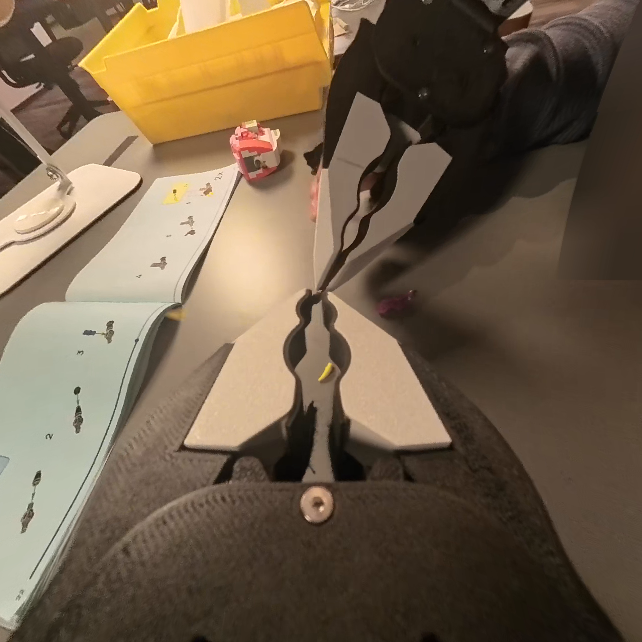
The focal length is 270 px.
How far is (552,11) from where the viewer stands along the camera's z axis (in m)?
1.804

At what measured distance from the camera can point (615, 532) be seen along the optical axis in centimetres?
11.1

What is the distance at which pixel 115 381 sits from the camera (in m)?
0.185

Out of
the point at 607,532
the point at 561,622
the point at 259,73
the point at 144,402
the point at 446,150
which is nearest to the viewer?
the point at 561,622

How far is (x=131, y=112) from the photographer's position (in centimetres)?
36.5

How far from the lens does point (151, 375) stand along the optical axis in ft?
0.638

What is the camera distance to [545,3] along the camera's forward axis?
5.953 feet

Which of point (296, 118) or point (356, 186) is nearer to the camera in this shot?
point (356, 186)

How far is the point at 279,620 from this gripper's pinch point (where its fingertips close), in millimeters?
128

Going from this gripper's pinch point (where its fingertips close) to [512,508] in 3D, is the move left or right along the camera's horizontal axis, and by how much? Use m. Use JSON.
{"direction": "right", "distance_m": 0.038}

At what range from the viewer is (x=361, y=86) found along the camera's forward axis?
0.137m

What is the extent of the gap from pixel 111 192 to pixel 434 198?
1.315 ft

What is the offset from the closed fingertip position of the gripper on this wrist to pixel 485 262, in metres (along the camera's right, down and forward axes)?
(0.116, -0.026, 0.038)

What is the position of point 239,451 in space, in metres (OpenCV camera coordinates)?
(-0.019, 0.030, 0.063)

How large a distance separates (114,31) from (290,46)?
0.865 feet

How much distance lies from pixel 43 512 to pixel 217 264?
0.645 ft

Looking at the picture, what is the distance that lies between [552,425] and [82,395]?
0.286m

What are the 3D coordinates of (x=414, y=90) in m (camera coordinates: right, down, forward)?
(0.048, -0.119, 0.138)

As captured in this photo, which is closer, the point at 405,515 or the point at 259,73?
the point at 405,515

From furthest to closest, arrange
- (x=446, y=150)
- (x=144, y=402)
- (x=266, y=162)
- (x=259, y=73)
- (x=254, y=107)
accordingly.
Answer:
(x=254, y=107), (x=259, y=73), (x=266, y=162), (x=144, y=402), (x=446, y=150)

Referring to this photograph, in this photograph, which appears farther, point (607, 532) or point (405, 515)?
point (607, 532)

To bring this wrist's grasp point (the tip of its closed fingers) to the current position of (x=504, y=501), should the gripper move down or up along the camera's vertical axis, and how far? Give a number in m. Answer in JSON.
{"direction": "down", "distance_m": 0.052}

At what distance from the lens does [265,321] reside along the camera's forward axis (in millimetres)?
107

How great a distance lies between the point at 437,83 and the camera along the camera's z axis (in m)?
0.139

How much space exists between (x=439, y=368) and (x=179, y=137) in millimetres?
475

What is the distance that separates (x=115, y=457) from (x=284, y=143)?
14.09 inches

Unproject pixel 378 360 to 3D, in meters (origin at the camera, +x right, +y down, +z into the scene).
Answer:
(0.019, 0.013, 0.089)
